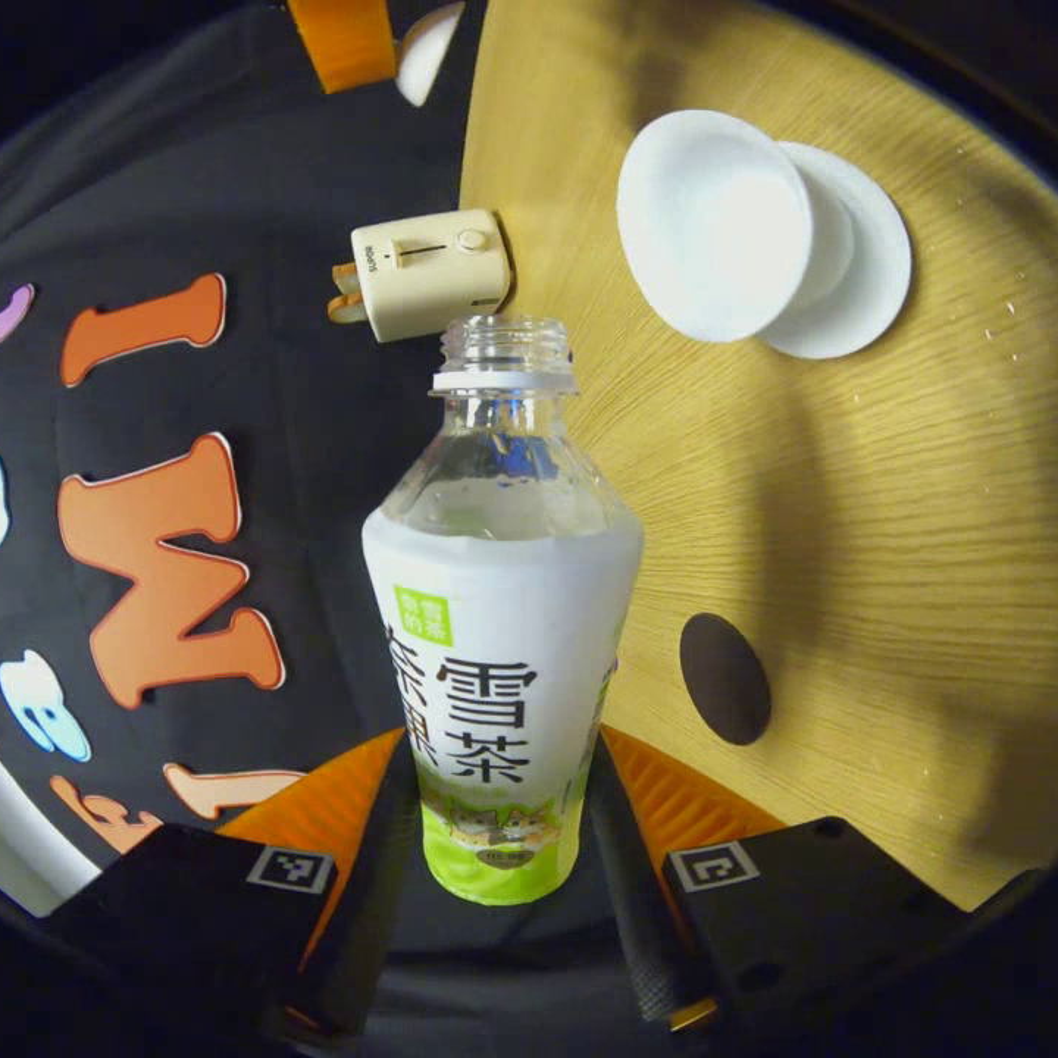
**Question:** The bottle — depth (inches)? Return JSON.
**Answer:** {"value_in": 3.1}

**Question:** To pick up the bottle, how wide is it across (inches)? Return JSON.
**Answer:** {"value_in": 1.9}

